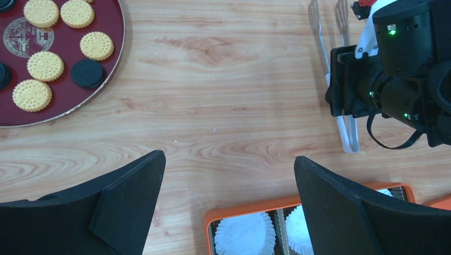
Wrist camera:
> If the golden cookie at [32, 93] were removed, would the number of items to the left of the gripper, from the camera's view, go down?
yes
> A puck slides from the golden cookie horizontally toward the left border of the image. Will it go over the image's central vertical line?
no
